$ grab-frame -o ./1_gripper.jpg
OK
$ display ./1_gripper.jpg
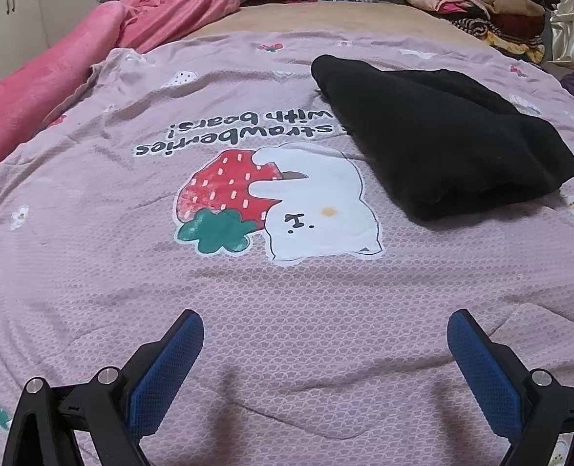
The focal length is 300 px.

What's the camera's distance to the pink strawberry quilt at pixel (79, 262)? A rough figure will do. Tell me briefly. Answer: Somewhere near 19 centimetres.
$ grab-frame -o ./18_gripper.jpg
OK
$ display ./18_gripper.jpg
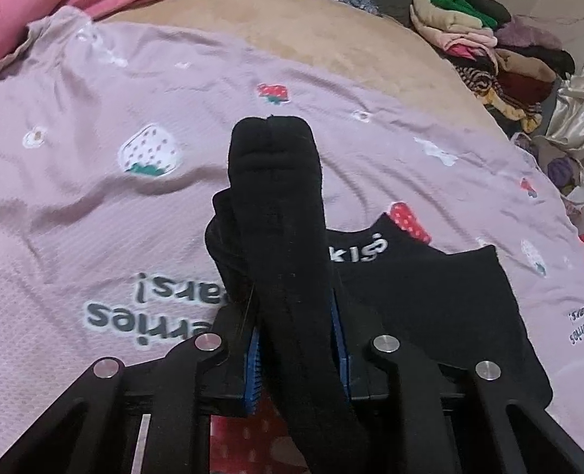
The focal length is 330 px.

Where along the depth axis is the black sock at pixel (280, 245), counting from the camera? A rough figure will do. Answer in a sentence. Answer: I'd estimate 9 centimetres.
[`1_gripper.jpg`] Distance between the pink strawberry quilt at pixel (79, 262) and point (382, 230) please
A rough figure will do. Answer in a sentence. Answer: I get 23 centimetres.
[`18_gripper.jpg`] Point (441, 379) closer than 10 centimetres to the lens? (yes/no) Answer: Yes
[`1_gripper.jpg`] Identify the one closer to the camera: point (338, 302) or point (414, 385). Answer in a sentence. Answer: That would be point (414, 385).
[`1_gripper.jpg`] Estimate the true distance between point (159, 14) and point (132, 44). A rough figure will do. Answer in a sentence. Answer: I get 19 centimetres.
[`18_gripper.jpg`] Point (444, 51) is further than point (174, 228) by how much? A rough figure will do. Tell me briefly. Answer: By about 107 centimetres.
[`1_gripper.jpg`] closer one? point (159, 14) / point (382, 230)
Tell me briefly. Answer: Point (382, 230).
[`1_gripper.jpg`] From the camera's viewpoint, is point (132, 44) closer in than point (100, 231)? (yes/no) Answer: No
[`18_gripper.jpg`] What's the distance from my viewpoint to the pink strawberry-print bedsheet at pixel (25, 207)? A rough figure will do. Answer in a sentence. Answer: It's 19 centimetres away.
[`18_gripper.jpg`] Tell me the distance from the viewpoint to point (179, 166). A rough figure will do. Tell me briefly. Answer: 28 centimetres, roughly.
